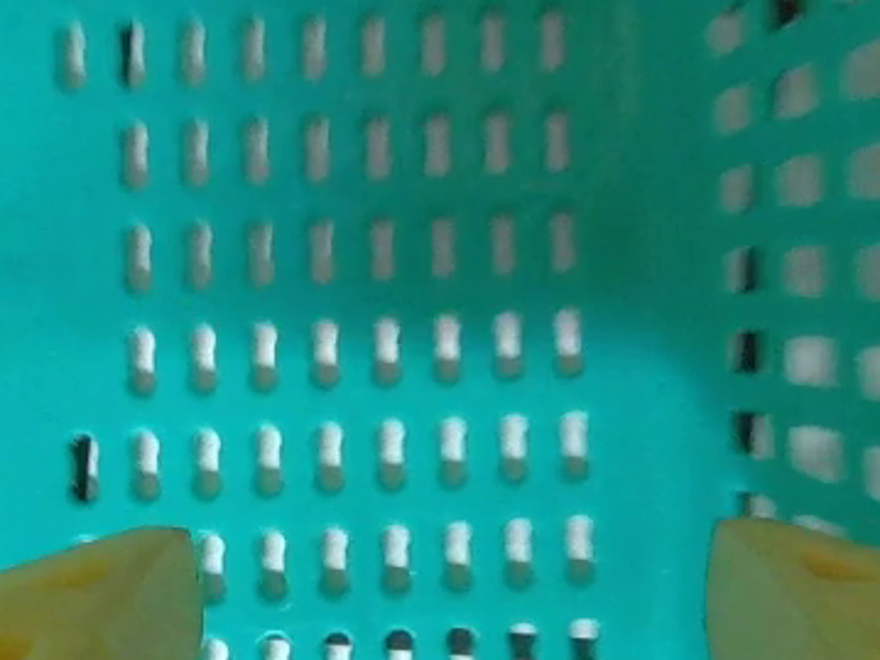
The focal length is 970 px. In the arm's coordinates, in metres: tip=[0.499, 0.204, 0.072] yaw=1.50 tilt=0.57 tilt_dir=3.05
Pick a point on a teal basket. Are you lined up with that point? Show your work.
Teal basket: at (390, 96)
Going straight down, the gripper lands at: (446, 486)
Error right in the picture: about -0.007 m
Error up in the picture: about 0.058 m
Picture right, in the arm's axes = (cos(yaw), sin(yaw)) = (cos(1.50), sin(1.50)) = (0.071, 0.997)
Picture up, in the arm's axes = (-sin(yaw), cos(yaw)) = (-0.997, 0.071)
Move = error right * picture right + error up * picture up = -0.007 * (0.071, 0.997) + 0.058 * (-0.997, 0.071) = (-0.058, -0.003) m
Target = tip + move = (0.499, 0.204) + (-0.058, -0.003) = (0.441, 0.201) m
Distance to move = sqrt((-0.058)^2 + (-0.003)^2) = 0.058 m
Lined up (within 0.02 m)? 0.058 >= 0.02, so no
